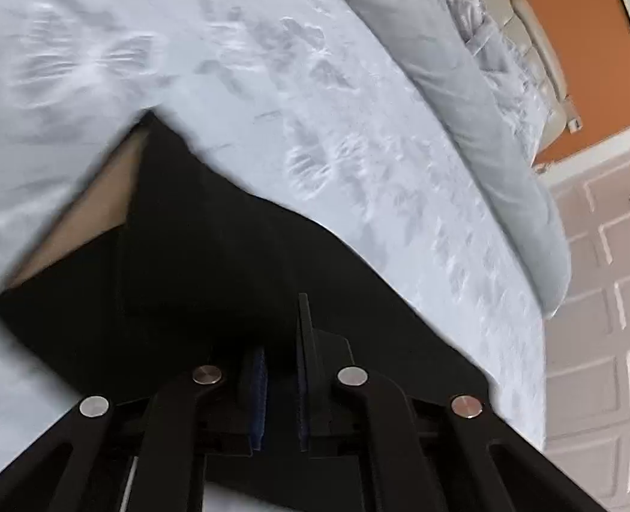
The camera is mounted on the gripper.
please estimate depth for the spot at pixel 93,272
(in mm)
Approx. 182 millimeters
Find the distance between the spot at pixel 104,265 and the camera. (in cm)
Approx. 18.7 centimeters
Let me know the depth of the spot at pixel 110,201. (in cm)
Approx. 21.2 centimeters
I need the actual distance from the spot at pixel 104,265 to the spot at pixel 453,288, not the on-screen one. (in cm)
Approx. 53.6 centimeters
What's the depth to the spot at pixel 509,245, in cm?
Approx. 101.1 centimeters
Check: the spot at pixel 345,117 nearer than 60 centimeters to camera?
Yes
